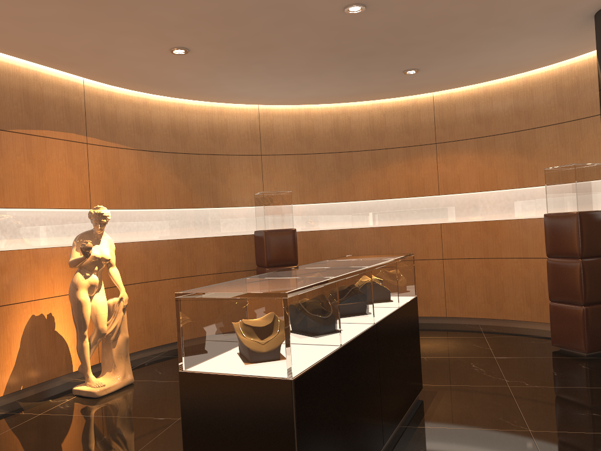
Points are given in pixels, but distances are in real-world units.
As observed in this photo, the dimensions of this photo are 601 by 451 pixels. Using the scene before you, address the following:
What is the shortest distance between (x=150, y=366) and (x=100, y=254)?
5.40 ft

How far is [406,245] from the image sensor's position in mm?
7662

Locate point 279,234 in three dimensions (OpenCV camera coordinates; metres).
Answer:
(-0.28, 0.12, 6.78)

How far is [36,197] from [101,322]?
1435 mm

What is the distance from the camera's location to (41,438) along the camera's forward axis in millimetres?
3994

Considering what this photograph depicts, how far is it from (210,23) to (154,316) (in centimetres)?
374

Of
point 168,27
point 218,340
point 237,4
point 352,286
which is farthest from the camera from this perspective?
point 168,27

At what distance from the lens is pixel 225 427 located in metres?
2.37

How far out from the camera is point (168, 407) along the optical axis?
4.54 metres

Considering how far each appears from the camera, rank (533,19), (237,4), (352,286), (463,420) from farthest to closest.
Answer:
(533,19)
(237,4)
(463,420)
(352,286)

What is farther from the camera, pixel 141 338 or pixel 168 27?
pixel 141 338

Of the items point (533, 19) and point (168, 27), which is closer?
point (168, 27)

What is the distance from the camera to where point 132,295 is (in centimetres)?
637

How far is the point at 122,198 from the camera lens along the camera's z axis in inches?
249

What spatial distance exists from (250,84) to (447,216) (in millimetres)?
3318

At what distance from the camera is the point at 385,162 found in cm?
773

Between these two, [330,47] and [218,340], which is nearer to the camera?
[218,340]

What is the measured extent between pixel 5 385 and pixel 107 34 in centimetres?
337

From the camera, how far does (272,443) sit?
2272 millimetres

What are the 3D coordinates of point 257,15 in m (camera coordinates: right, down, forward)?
(-0.36, -1.77, 4.40)

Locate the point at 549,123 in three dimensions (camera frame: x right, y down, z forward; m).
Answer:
(3.11, -1.28, 6.52)

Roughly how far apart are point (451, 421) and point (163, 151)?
4815mm

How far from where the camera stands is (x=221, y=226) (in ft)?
24.0
